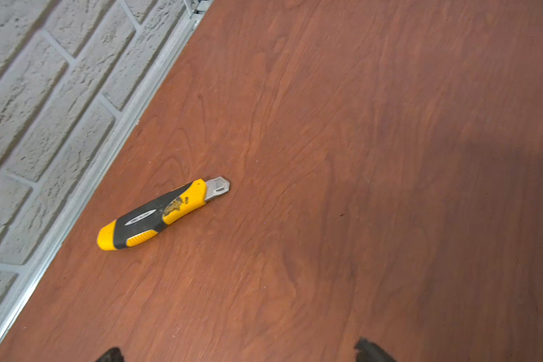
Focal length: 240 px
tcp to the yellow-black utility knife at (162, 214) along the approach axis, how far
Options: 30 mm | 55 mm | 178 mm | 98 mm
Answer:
178 mm
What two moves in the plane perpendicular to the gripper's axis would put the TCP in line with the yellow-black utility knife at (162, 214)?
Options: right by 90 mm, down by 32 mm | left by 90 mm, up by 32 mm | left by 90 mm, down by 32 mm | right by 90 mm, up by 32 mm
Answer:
left by 90 mm, down by 32 mm
